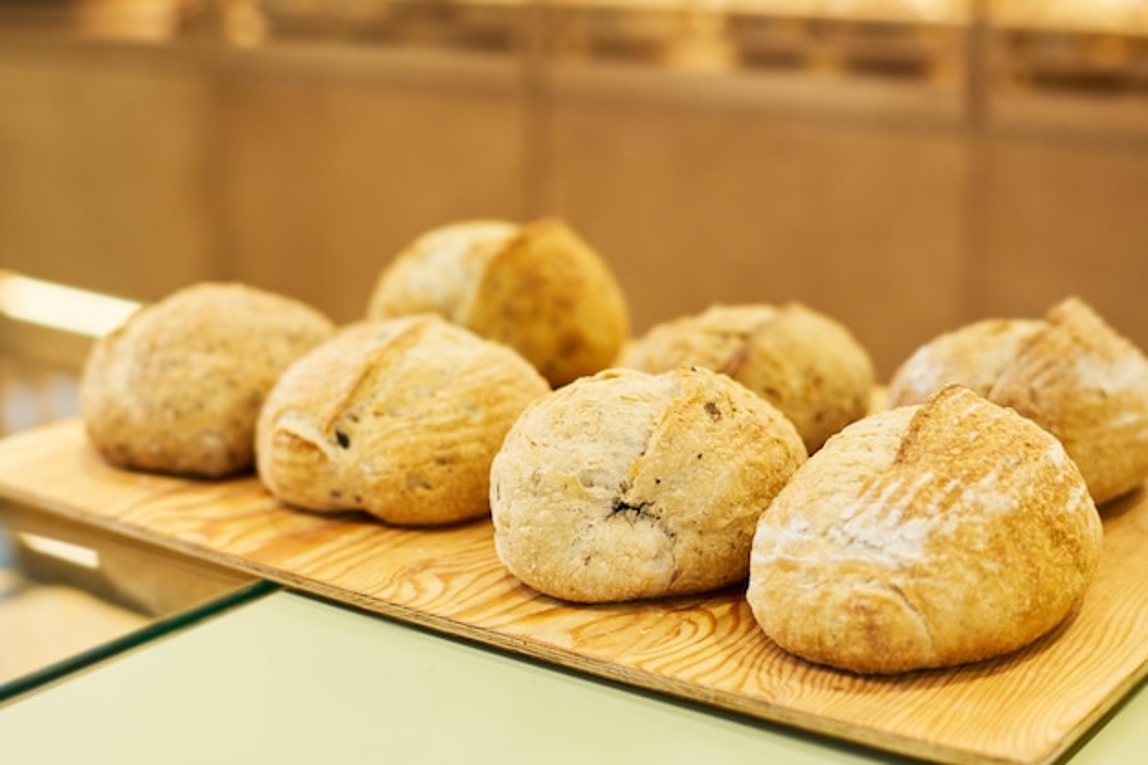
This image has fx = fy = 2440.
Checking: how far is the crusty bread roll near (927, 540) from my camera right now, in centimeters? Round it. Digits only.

89

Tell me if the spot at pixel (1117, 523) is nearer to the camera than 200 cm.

Yes.

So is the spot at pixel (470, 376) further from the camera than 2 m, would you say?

No.

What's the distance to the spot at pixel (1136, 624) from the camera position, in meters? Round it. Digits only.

0.94

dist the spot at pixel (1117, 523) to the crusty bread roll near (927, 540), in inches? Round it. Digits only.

8

